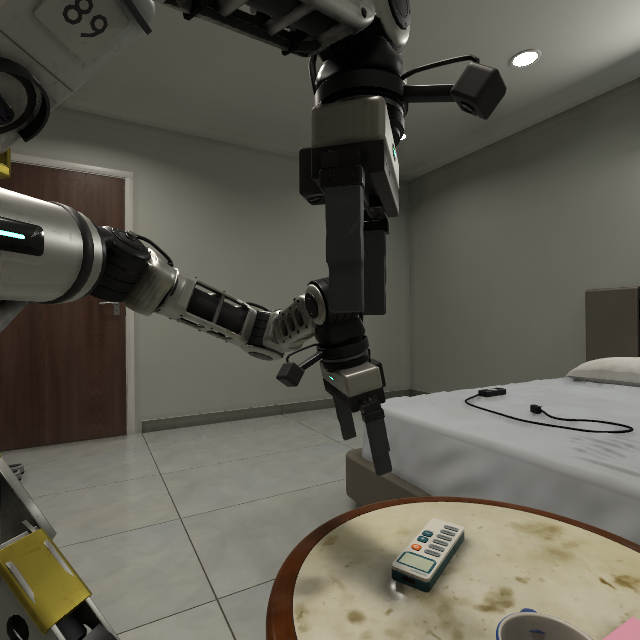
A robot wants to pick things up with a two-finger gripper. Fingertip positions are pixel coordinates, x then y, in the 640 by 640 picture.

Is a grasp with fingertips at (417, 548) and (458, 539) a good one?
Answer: No

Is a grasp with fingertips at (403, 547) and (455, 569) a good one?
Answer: Yes

